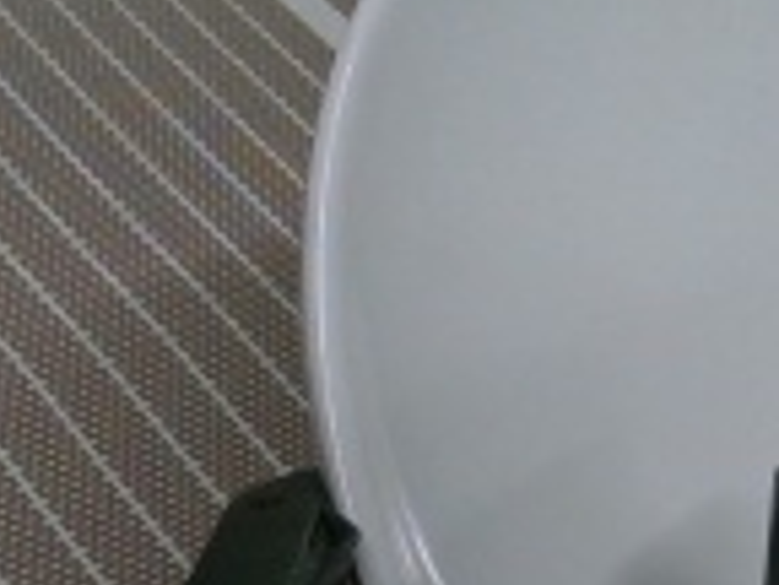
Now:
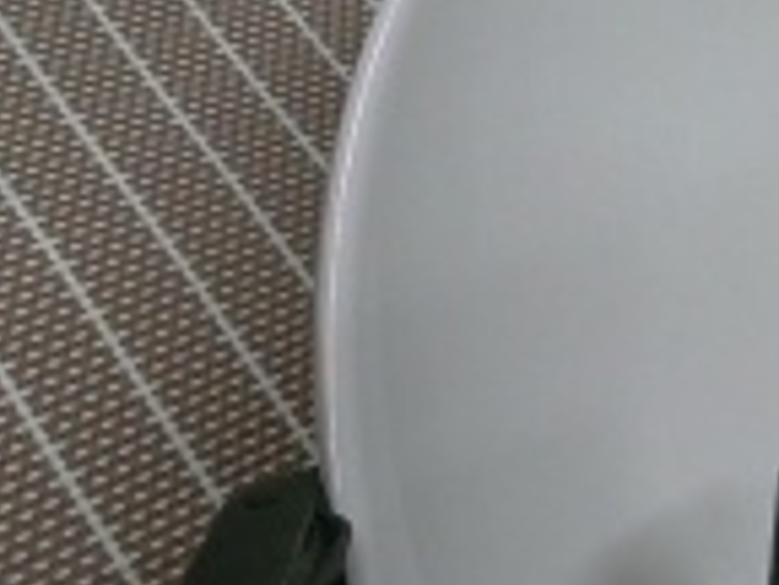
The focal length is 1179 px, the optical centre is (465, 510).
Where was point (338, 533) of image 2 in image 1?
on the gripper
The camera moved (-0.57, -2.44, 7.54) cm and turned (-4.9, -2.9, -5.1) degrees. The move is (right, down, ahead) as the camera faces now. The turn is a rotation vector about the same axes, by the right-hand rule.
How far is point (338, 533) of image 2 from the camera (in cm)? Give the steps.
In image 1: it moves with the camera, so can't triangulate
Depth ≈ 8.9 cm
